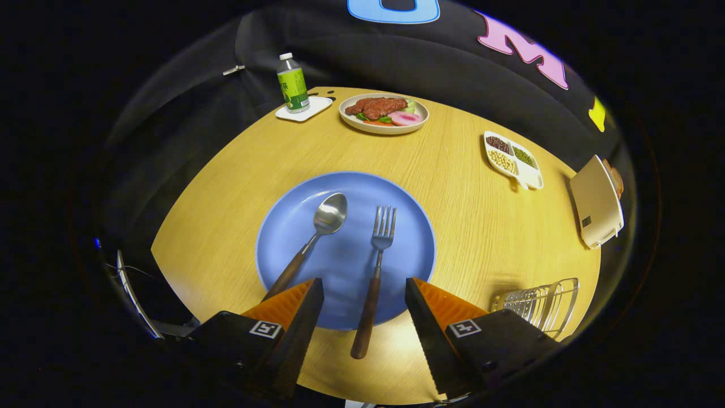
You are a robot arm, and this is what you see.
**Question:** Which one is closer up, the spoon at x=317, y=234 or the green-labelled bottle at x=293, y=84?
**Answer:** Closer: the spoon

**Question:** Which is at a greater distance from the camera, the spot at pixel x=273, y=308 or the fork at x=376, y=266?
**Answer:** The fork at x=376, y=266 is farther.

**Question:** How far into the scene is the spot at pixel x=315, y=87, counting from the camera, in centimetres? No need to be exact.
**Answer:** Depth: 55 cm.

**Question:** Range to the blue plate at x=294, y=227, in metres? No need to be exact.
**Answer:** The camera is 0.22 m from the blue plate at x=294, y=227.

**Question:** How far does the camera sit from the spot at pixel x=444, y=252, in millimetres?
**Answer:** About 209 mm from the camera.

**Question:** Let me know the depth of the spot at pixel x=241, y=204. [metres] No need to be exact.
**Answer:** The depth is 0.25 m.

